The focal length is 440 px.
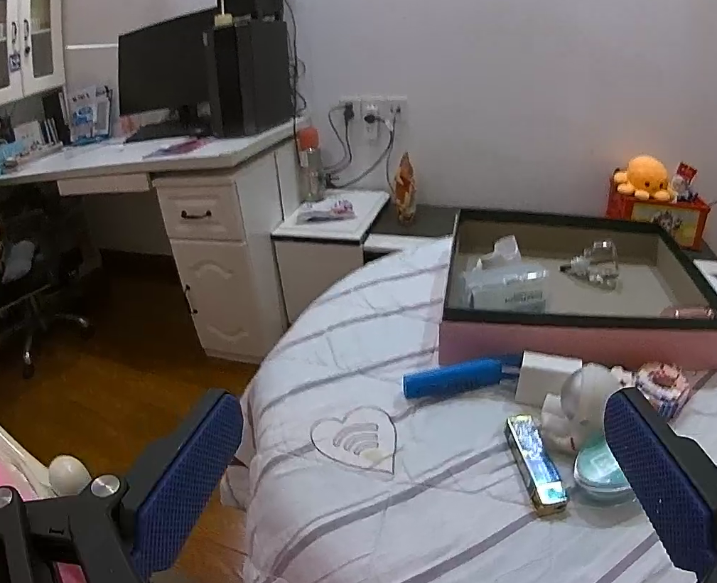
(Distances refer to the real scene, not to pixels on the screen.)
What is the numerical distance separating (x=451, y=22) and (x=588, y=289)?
1164 millimetres

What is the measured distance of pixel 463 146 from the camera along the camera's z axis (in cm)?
142.0

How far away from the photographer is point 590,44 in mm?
1109

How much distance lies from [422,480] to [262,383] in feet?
0.564

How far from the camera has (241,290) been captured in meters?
1.326

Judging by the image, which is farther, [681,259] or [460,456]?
[681,259]

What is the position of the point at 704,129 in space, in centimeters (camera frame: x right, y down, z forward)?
(119.9, -56.2, 110.2)

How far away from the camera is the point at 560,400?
29.1 centimetres

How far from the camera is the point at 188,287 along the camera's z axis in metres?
1.379

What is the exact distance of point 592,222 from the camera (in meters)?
0.501

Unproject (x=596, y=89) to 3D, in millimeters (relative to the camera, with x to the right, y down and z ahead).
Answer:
(772, -669, 1179)

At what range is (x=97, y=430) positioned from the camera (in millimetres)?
1235

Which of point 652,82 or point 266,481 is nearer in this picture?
point 266,481

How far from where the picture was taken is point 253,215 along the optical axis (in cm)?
124.9

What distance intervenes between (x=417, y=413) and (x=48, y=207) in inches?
74.54

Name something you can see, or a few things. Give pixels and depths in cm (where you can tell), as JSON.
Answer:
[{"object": "white charger block", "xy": [544, 373], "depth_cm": 31.1}, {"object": "clear packet", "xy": [509, 284]}, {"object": "glass ornament", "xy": [594, 263]}, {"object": "round table", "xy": [430, 544], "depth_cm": 23.3}, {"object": "monitor", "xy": [168, 75], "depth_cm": 140.1}, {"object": "blue bar", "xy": [452, 378], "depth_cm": 33.9}]

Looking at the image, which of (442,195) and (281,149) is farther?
(442,195)

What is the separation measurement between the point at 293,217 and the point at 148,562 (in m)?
1.397
